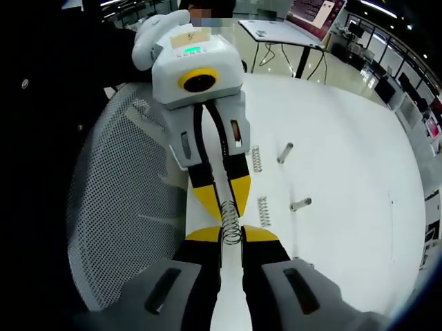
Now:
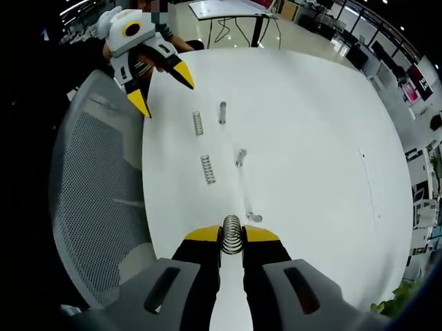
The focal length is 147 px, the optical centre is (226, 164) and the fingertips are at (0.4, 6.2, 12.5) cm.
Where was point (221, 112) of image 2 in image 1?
[284, 152]
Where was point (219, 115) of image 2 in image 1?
[280, 154]
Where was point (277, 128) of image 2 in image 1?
[330, 175]
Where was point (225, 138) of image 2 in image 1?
[283, 179]
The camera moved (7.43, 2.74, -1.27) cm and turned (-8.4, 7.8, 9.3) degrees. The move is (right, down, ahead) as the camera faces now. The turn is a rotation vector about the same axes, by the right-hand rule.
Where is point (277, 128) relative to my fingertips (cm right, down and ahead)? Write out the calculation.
Match in image 1: (330, 175)
Lens distortion: too large to triangulate
Depth by eye ≈ 30.3 cm
Right of the camera ≈ 11.4 cm
Down from the camera ≈ -7.9 cm
Offset = (right, down, depth) - fingertips = (11.4, -7.9, 30.3) - (0.4, 6.2, 12.5) = (11.0, -14.1, 17.8) cm
Between the fingers? no
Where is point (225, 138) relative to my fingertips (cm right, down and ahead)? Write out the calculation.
Match in image 1: (283, 179)
Lens distortion: too large to triangulate
Depth by eye ≈ 28.9 cm
Right of the camera = (x - centre x) * depth / focal length = (225 - 226) * 28.9 / 147 = -0.2 cm
Down from the camera = (y - centre y) * depth / focal length = (138 - 164) * 28.9 / 147 = -5.1 cm
Offset = (right, down, depth) - fingertips = (-0.2, -5.1, 28.9) - (0.4, 6.2, 12.5) = (-0.6, -11.3, 16.4) cm
Between the fingers? no
